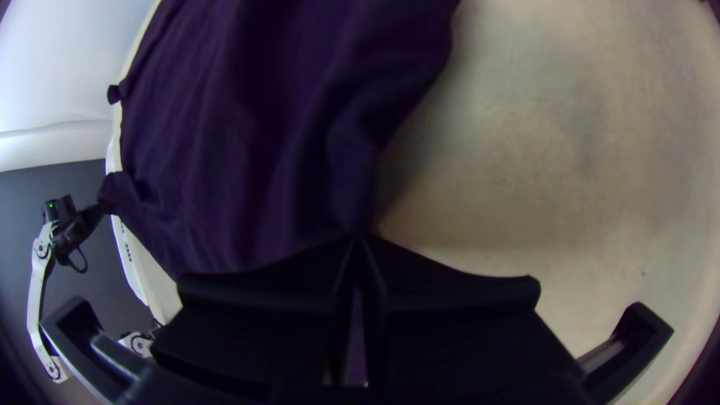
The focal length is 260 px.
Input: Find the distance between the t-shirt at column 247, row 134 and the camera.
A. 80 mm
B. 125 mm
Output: B
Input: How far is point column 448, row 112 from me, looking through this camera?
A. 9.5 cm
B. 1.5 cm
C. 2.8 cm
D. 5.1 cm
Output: A
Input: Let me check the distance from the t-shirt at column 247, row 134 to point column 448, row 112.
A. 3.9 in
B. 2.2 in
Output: A
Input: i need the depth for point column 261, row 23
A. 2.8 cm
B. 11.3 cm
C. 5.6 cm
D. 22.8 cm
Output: B
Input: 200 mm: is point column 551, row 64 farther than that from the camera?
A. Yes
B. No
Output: B
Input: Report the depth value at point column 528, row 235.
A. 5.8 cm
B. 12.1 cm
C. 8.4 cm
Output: C
